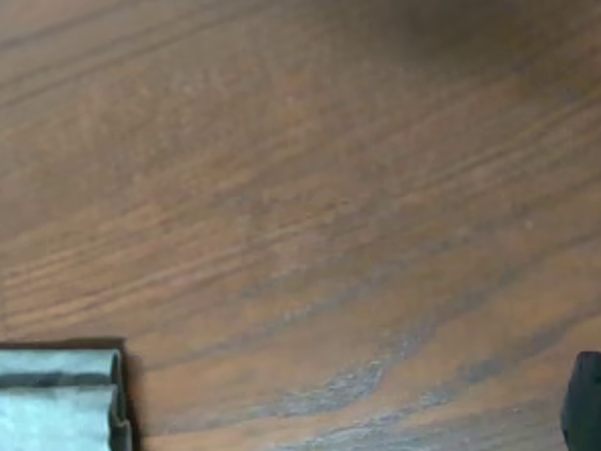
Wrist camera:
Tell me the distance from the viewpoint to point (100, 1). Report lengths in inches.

12.6 inches

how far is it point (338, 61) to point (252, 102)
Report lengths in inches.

1.6 inches

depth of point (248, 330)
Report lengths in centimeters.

28.3 centimeters

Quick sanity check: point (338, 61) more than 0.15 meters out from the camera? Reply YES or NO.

YES

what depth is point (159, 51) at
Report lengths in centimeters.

30.8 centimeters

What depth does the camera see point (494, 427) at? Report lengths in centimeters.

25.4 centimeters

